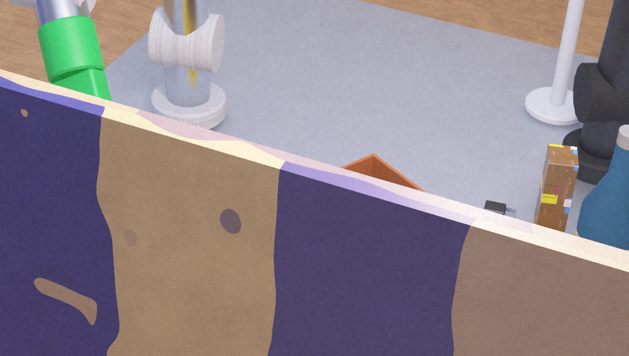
Question: which is deeper point (535, 345) or point (138, 48)
Answer: Point (138, 48).

Question: Tell me if point (619, 119) is farther away than point (380, 288). Yes or no?
Answer: Yes.

Question: Which is the closer of the two, point (43, 41) or point (290, 127)?
Answer: Point (43, 41).

Question: I want to know how far point (174, 58) is from the camera. I need it in metres. Roughly is fine.
Answer: 1.8 m.

Question: Please compute the straight-line distance between point (290, 127) and point (535, 345). I need it in metres. Roughly is fine.
Answer: 1.1 m.

Question: Find the distance between point (174, 58) and point (138, 48). I need it in metres. Roughly is fine.
Answer: 0.3 m.

